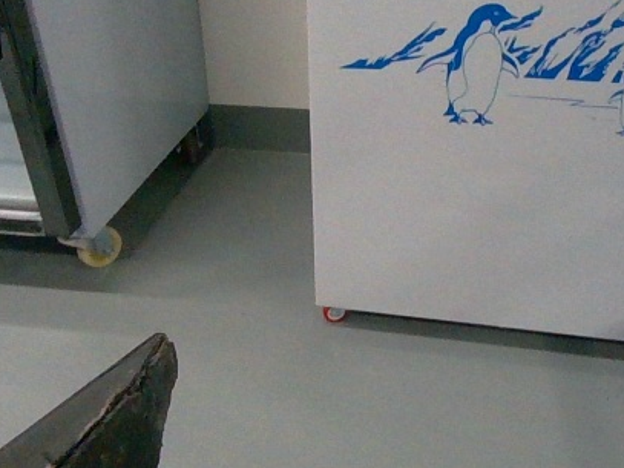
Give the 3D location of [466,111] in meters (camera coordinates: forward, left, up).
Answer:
(0.619, -0.160, 0.126)

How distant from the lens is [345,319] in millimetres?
871

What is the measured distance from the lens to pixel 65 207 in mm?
814

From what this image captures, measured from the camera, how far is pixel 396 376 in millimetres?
786

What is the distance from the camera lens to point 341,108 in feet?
2.137

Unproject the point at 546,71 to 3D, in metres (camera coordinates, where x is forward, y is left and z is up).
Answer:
(0.580, -0.229, 0.159)

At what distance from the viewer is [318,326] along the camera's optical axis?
2.827 ft

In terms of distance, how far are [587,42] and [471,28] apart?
4.35 inches

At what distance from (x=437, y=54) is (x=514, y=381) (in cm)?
42.6

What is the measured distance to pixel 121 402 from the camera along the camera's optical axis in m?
0.083

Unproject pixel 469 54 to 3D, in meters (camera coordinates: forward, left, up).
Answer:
(0.593, -0.156, 0.177)

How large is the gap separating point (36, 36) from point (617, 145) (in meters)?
0.652

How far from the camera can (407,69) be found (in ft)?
2.020

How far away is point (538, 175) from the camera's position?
0.623m

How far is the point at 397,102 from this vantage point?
2.078 feet

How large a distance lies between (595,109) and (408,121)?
188mm
